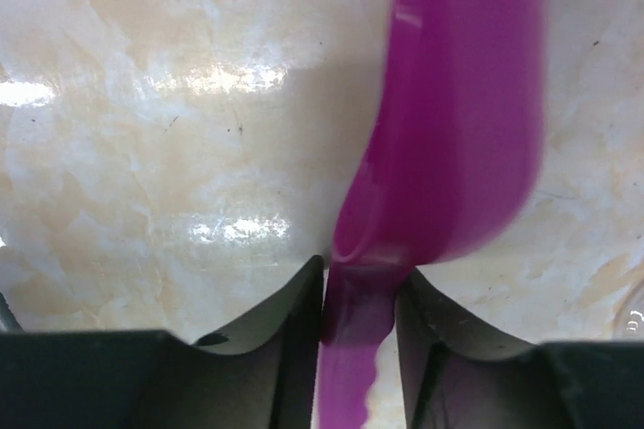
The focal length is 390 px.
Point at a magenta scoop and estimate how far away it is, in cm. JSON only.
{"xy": [447, 134], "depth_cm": 12.7}
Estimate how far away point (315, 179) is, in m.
0.136
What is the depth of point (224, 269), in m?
0.153
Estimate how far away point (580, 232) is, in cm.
14.8
